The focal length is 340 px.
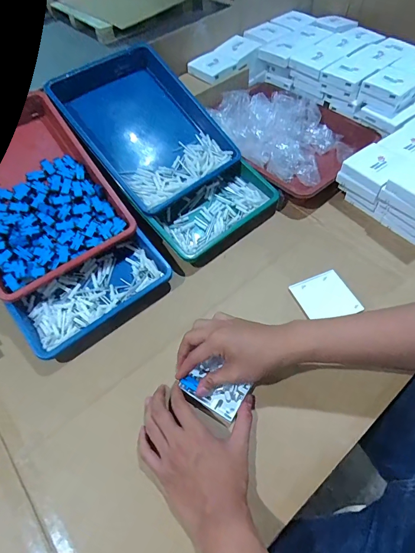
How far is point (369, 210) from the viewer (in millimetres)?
640

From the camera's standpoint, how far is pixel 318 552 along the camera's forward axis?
0.373 m

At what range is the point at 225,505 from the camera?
0.356 meters

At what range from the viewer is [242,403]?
0.448m

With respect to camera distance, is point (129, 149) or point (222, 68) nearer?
point (129, 149)

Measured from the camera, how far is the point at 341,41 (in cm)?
75.3

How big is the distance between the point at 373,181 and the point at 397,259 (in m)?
0.141

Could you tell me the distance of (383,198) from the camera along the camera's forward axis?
58.8cm

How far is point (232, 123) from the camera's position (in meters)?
0.708

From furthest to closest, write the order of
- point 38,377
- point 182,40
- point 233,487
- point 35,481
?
1. point 182,40
2. point 38,377
3. point 35,481
4. point 233,487

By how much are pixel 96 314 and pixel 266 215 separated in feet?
1.171

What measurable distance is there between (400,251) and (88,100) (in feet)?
2.108

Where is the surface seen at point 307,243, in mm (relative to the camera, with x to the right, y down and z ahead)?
(180, -60, 614)

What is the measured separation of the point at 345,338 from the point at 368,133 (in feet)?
1.711

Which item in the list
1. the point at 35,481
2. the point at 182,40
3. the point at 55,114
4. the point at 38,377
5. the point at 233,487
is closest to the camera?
the point at 233,487

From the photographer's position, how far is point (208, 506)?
1.179 ft

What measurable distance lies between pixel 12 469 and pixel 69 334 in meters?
0.185

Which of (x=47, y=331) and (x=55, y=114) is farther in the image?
(x=55, y=114)

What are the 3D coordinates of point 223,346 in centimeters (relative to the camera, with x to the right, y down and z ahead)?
(1.9, 8.7, 42.1)

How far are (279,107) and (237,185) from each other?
226mm

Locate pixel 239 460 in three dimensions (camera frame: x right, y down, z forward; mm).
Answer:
(37, 210, 388)

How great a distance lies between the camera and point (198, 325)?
47.9cm

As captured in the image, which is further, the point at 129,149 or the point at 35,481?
the point at 129,149
